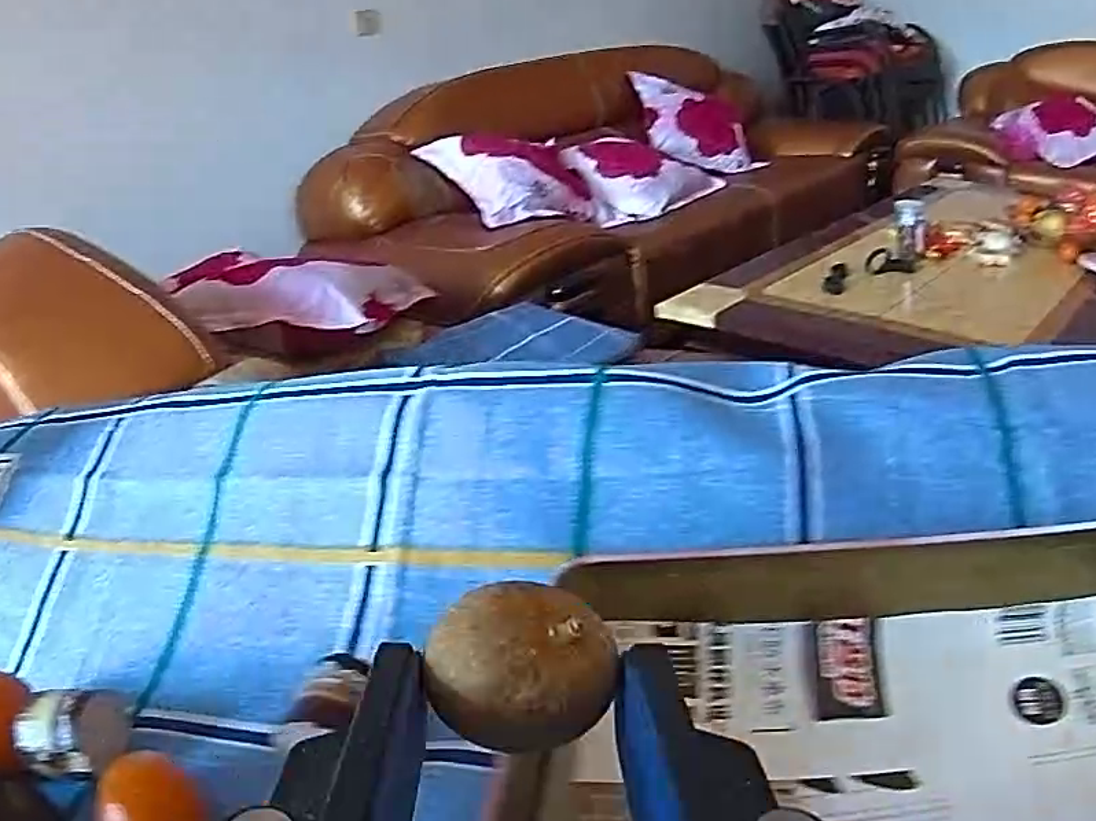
Edge to edge, the brown round fruit spans 1 in.
